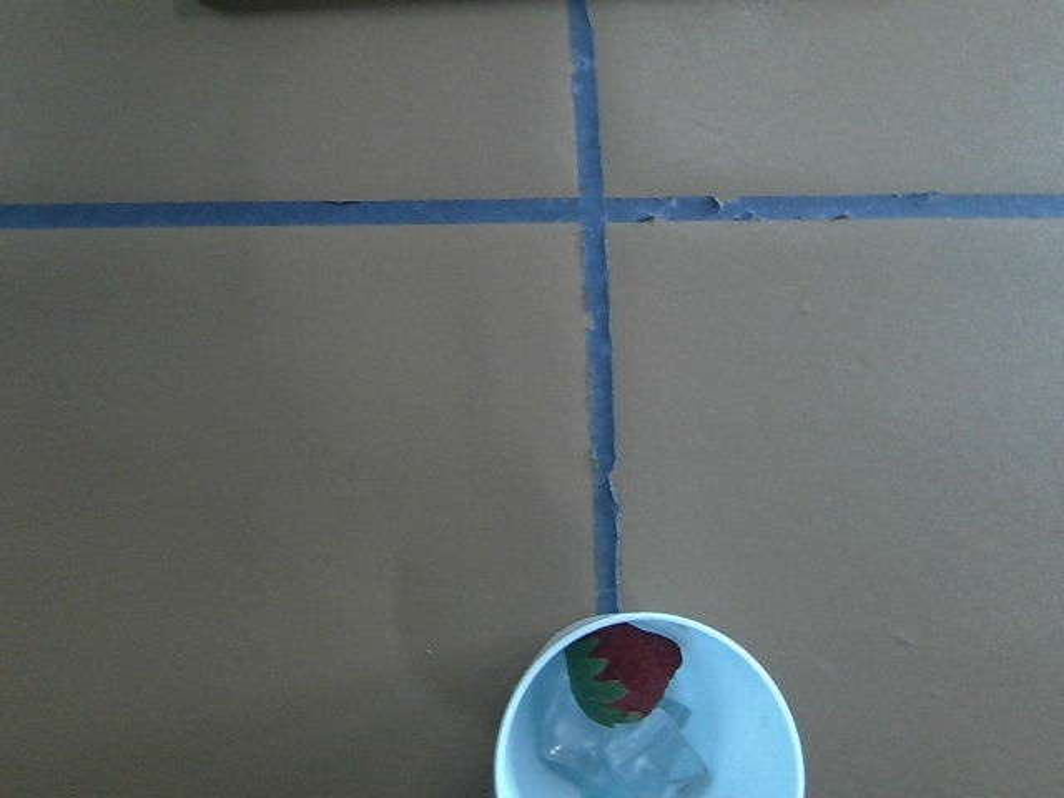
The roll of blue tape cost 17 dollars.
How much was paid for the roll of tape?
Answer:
The roll of tape cost 17 dollars.
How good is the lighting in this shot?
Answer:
The lighting is rather dim, and the image looks a little grainy.
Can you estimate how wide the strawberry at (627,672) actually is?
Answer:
38 mm
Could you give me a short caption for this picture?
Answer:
A view from above of a tabletop marked with crossing strips of blue tape.
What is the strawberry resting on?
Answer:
Clear ice-like cubes
